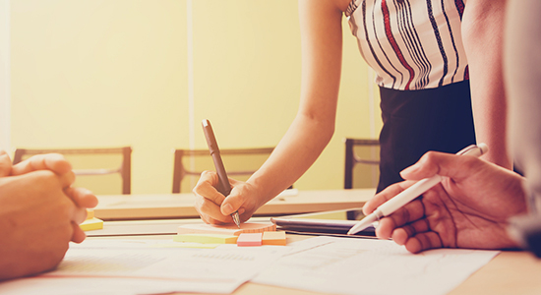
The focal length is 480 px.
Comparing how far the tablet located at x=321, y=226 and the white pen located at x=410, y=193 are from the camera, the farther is the tablet.
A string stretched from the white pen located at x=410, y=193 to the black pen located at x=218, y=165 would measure 10.0 inches.
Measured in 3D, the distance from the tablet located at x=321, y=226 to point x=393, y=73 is 13.0 inches.
